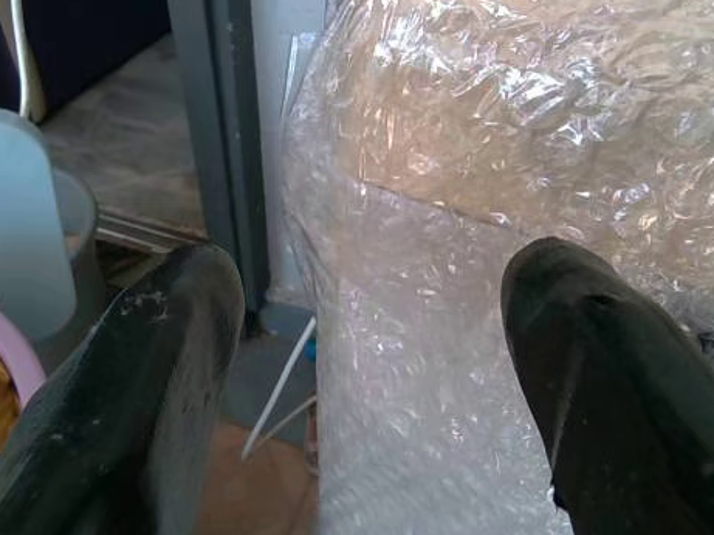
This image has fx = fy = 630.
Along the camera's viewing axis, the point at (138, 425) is 0.060 metres out.
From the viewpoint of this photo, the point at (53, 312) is 0.492 metres away.
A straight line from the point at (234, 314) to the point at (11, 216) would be 0.396 metres long.
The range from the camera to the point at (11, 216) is 0.439 metres.
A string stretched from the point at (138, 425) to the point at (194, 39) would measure 0.728 metres.
